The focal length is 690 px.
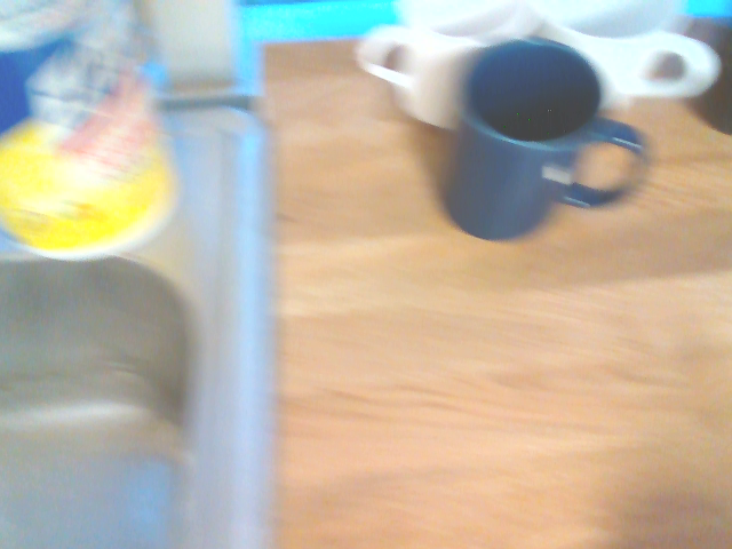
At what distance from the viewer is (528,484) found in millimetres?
353

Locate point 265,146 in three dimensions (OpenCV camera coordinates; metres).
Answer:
(-0.067, -0.080, 0.458)

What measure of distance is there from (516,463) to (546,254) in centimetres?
13.2

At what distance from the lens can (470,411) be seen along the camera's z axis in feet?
1.219

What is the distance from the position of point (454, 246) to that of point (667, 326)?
13.0 centimetres

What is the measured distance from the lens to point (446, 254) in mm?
422

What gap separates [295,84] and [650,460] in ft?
1.071

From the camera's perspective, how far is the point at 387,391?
0.376 meters

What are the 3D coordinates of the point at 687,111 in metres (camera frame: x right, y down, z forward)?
(0.224, -0.110, 0.490)

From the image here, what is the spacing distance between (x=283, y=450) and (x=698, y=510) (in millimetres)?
211

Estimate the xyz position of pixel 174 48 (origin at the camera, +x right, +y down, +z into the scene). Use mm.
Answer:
(-131, -150, 474)

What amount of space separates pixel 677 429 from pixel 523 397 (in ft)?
0.269

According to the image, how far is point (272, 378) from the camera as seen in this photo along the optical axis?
377 millimetres

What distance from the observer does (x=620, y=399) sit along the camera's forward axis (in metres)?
0.379

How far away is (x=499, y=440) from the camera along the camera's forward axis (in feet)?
1.193

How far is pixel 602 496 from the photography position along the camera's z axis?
351 millimetres

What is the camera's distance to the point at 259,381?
375mm

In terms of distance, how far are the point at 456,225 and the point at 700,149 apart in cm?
18.2
